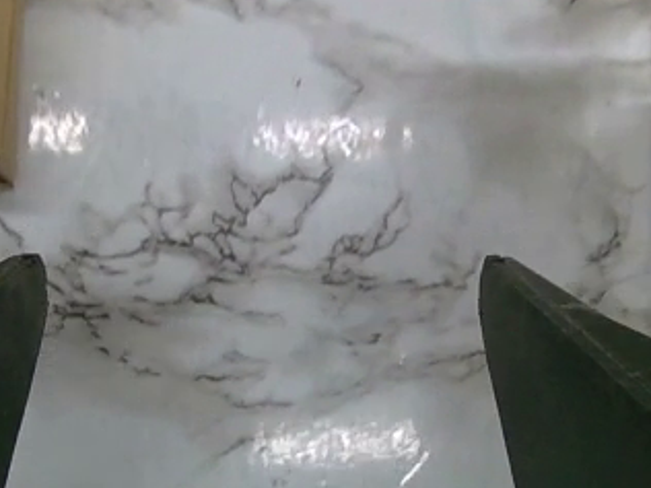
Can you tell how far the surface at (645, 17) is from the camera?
Approximately 27.3 cm.
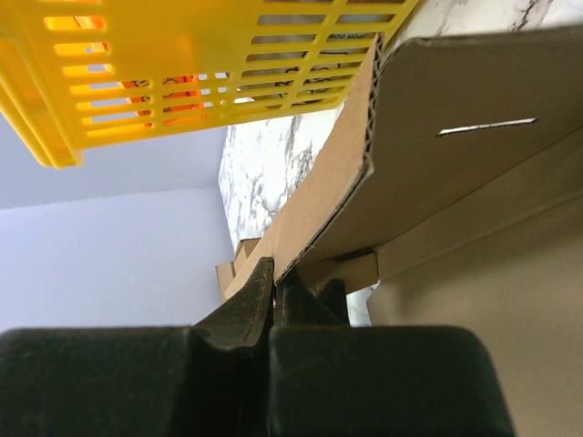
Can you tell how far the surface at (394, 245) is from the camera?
Approximately 28.1 cm.
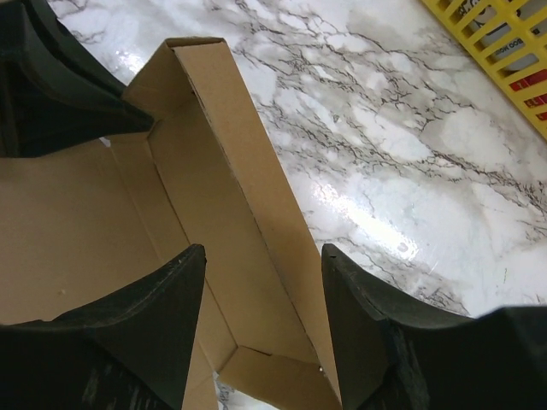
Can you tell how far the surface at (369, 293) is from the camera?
Approximately 8.7 cm.
